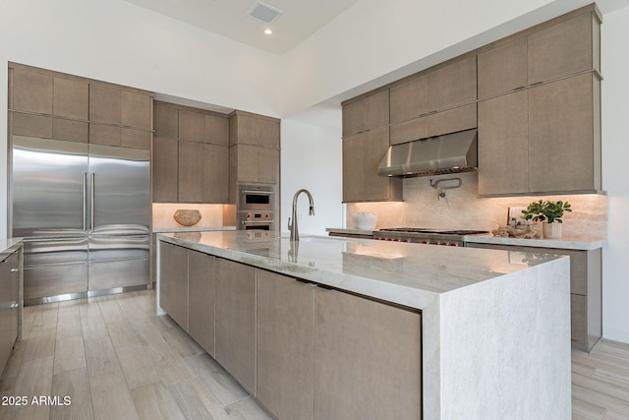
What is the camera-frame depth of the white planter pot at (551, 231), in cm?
286.5
